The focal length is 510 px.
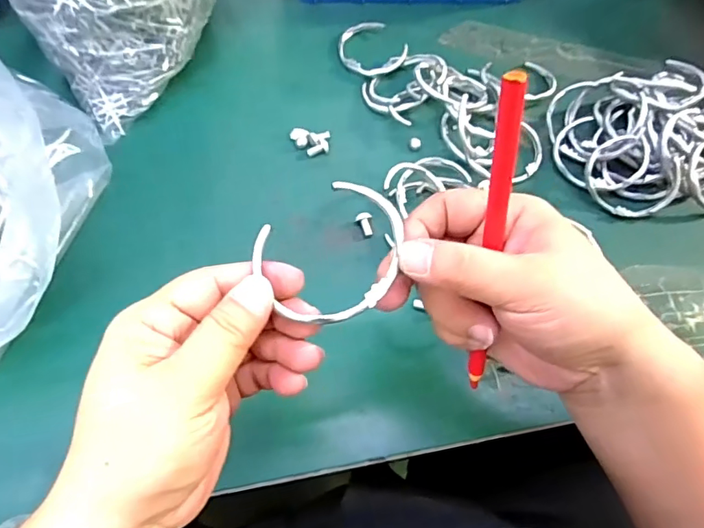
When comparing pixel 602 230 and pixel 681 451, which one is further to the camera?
pixel 602 230

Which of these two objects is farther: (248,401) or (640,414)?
(248,401)

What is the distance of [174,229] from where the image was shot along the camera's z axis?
38.1cm

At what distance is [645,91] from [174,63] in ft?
1.23

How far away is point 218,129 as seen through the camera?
0.42 m

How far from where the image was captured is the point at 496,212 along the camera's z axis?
8.51 inches

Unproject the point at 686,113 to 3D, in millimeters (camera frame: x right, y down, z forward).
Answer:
(251, -113, 389)

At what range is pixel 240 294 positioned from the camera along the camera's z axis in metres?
0.21

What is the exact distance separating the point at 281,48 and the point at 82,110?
0.18 m

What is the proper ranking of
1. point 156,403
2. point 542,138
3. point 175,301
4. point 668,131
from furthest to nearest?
point 542,138
point 668,131
point 175,301
point 156,403

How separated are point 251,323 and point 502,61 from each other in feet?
1.27

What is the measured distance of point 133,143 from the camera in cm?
40.9

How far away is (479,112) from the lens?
1.406 ft

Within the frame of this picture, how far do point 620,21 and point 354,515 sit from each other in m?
0.49

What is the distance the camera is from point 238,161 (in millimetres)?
414

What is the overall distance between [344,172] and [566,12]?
0.30 m

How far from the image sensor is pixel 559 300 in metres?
0.20

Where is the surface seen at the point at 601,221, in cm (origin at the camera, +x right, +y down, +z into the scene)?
(19.6, -3.3, 40.7)

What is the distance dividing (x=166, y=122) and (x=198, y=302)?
27.1 cm

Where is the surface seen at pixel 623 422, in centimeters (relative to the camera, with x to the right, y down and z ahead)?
(12.0, 7.0, 23.0)

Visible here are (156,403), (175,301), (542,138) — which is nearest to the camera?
(156,403)

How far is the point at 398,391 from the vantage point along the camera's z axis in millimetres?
443

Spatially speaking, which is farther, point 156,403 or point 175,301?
point 175,301
